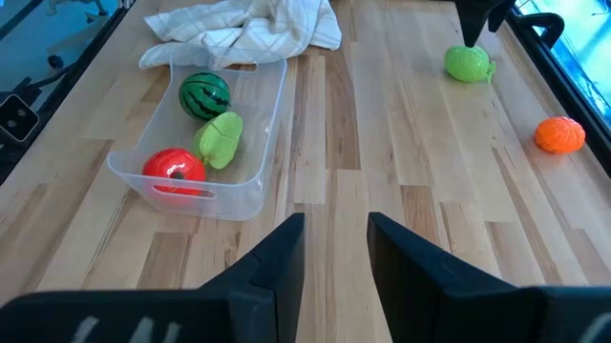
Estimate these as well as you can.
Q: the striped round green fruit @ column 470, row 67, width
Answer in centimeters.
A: 5.0 cm
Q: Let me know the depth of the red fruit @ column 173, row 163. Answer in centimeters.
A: 30.0 cm
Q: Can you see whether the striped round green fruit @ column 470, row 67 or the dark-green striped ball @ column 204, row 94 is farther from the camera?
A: The striped round green fruit
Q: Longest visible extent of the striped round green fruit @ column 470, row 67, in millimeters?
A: 79 mm
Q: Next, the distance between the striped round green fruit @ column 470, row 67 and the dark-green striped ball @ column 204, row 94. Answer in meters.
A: 0.382 m
